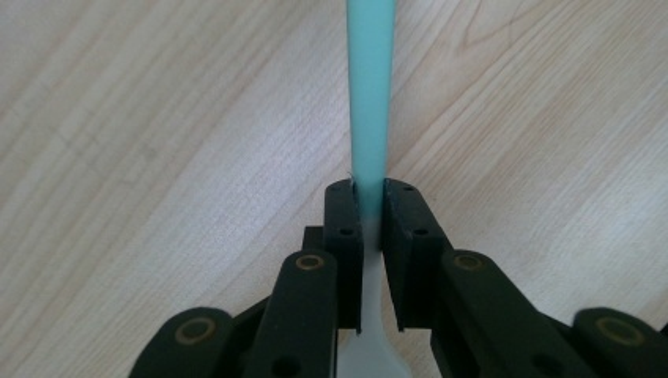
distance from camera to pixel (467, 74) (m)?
0.134m
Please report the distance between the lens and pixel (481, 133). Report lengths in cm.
13.4cm
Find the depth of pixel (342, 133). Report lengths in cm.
13.7cm
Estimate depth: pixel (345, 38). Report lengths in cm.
13.7cm
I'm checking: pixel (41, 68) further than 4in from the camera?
yes
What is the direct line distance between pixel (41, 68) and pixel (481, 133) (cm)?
18.4cm
